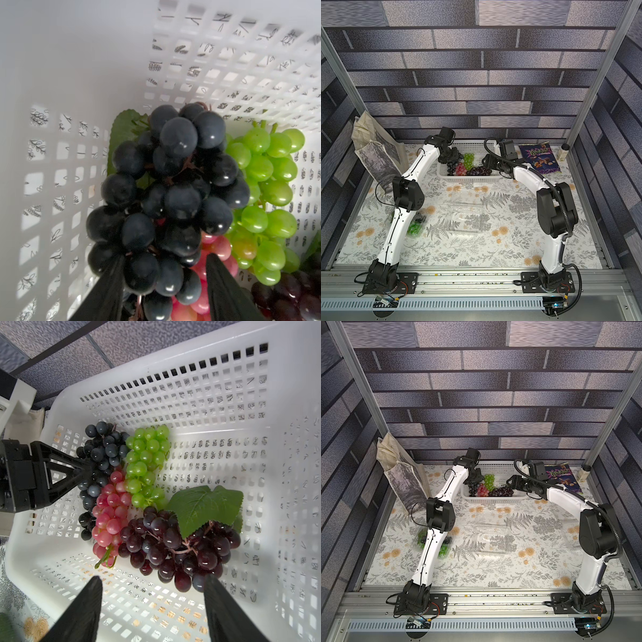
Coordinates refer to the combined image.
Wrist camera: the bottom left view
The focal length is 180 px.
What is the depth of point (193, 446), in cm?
25.5
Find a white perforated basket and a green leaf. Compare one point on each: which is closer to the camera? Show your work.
White perforated basket: pixel (308, 460), depth ~ 13.9 cm
Green leaf: pixel (205, 505), depth ~ 16.8 cm
Compare the depths: 13.9 < 16.8
Answer: white perforated basket
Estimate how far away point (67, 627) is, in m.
0.062
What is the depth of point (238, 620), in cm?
6.4
